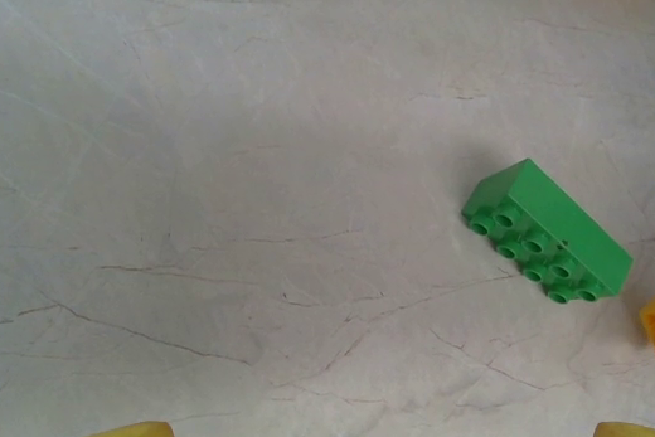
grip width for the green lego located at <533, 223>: 3.6 centimetres
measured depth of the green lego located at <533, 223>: 18.4 centimetres
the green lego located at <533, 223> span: 6.8 centimetres
